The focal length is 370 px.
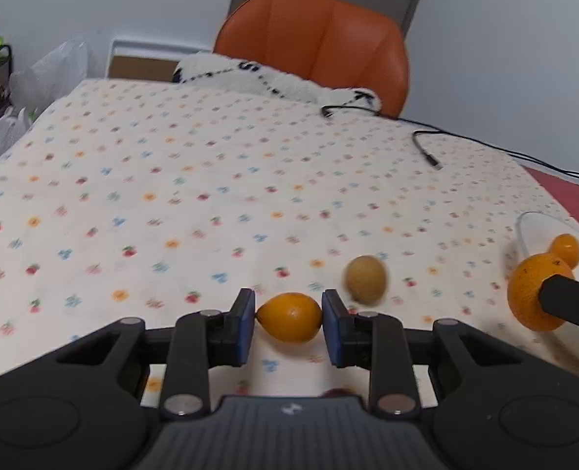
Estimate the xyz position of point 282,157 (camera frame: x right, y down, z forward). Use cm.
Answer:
(-0.6, -7.0, 32.4)

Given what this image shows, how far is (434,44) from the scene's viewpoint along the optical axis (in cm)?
138.2

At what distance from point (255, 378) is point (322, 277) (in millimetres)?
83

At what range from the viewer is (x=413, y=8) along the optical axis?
147.2cm

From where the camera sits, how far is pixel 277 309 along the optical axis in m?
0.15

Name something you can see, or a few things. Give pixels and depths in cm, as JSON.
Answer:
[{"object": "brown kiwi-like fruit", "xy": [366, 279], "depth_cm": 20.0}, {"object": "white fluffy cloth", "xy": [255, 78], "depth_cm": 73.2}, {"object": "small oval kumquat", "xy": [290, 316], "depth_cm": 14.7}, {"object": "orange chair", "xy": [319, 37], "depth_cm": 81.1}]

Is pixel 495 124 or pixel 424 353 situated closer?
pixel 424 353

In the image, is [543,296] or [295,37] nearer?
[543,296]

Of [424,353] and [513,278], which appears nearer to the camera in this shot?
[424,353]

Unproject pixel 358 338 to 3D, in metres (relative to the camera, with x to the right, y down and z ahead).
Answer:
(0.021, 0.031, 0.106)

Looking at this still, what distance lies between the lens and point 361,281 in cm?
20.1

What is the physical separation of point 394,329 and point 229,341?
1.85 inches

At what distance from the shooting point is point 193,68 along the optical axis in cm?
72.0

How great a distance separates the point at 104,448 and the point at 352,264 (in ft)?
0.57

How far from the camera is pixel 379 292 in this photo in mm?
203

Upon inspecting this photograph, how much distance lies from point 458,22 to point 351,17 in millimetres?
793

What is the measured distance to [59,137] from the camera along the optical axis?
0.829 ft

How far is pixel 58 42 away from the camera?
1.20 meters
